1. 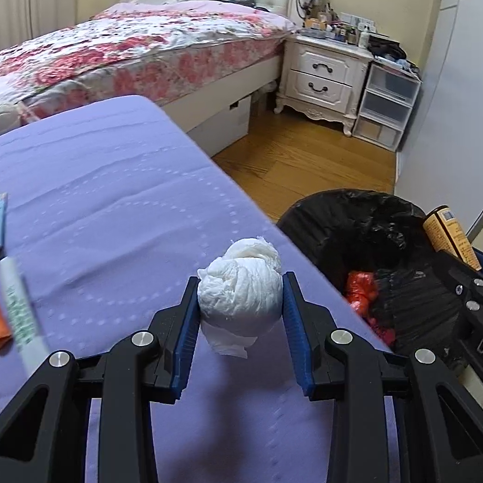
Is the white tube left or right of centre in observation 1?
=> Left.
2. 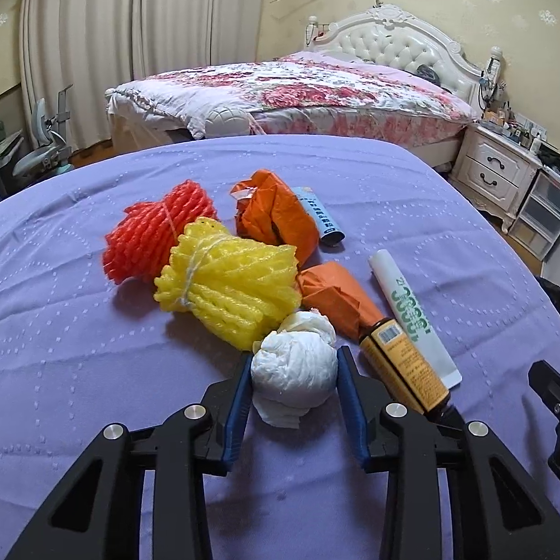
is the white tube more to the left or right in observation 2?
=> Right.
